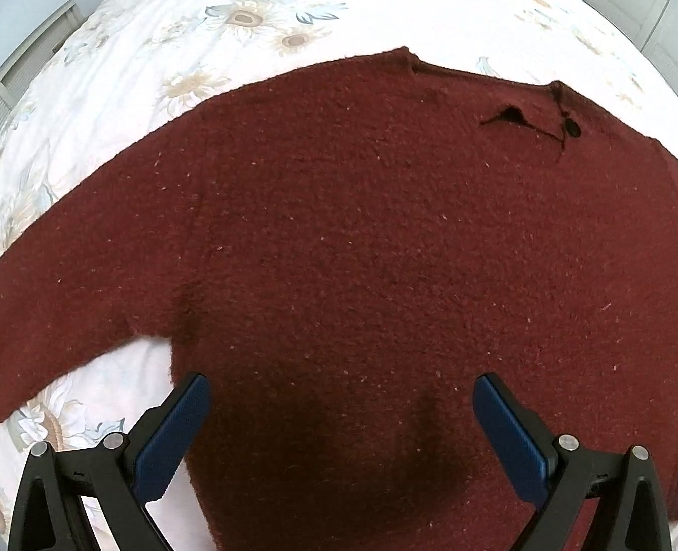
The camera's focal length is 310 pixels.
The depth at pixel x=582, y=386 is 11 centimetres.
The distance between the lens and pixel x=365, y=67 is 16 centimetres.
Pixel x=366, y=174 has a depth from the camera of 14 centimetres.
The depth at pixel x=374, y=68 is 16 centimetres.
Between pixel x=582, y=386 and pixel x=377, y=149, the distance is 16 centimetres.
Given pixel x=358, y=541 and pixel x=377, y=149, the farther one from the lens is pixel x=377, y=149.
The estimated depth of pixel x=360, y=442 from the camera is 12 centimetres.
